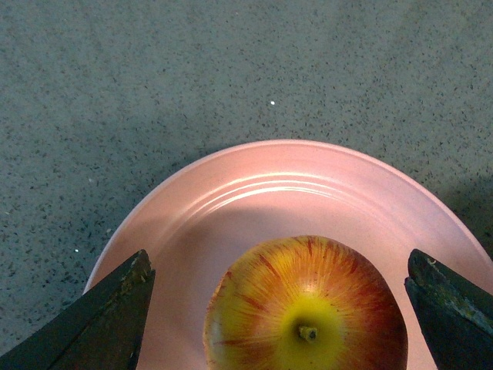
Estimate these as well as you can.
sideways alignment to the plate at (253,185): 0.4 cm to the left
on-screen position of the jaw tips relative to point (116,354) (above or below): Above
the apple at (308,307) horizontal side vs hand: Right
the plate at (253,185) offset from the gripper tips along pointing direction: 8.0 cm
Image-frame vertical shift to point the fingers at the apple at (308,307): Down
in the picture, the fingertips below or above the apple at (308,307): Above
